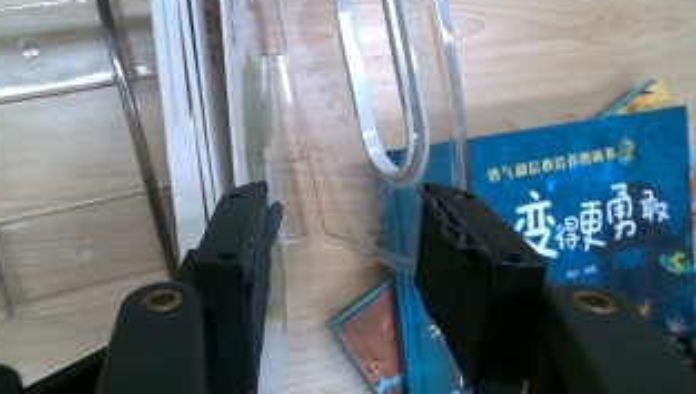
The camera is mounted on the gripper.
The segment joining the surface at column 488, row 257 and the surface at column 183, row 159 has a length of 8.2 cm.
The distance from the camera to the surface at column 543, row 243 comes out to 29.7 cm.
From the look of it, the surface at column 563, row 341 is 7.0 cm from the camera.
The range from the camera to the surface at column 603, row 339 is 6.7 cm.
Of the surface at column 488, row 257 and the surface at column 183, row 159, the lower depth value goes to the surface at column 488, row 257.
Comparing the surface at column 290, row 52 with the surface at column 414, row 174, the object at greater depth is the surface at column 290, row 52.
